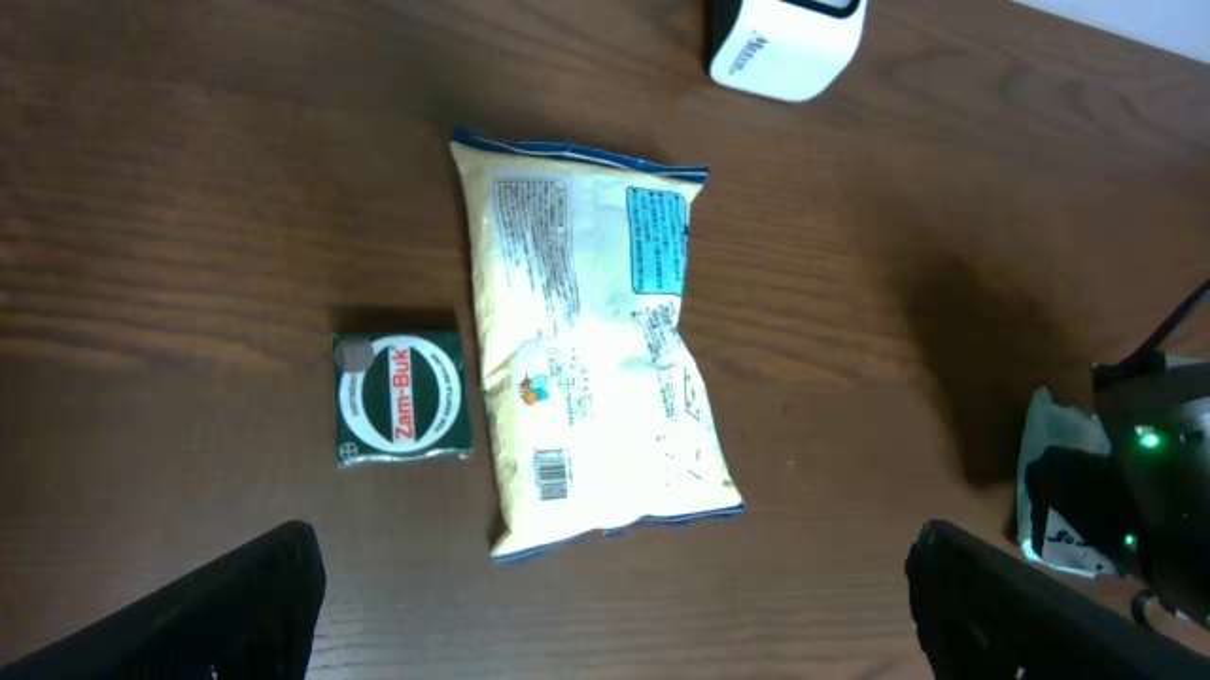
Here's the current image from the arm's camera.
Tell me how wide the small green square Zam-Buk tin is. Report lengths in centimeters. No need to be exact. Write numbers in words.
six centimetres

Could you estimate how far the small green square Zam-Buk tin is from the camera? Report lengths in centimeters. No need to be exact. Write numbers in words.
twenty-nine centimetres

